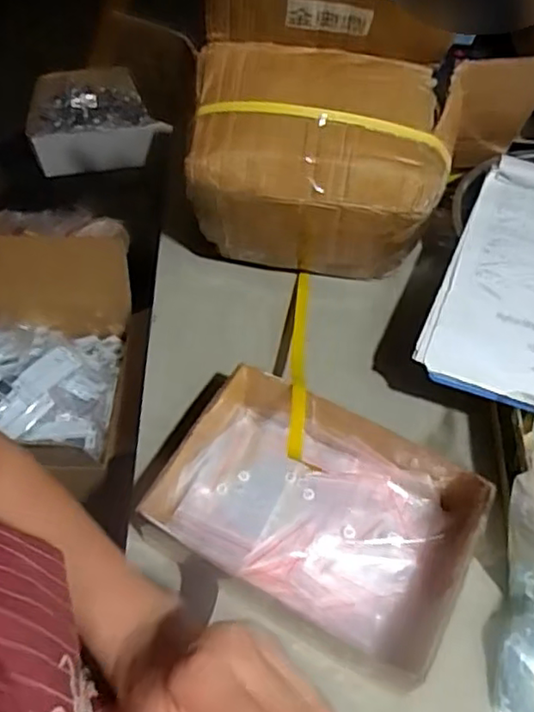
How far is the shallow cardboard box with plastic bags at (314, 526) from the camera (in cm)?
55.7
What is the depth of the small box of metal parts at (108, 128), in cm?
125.6
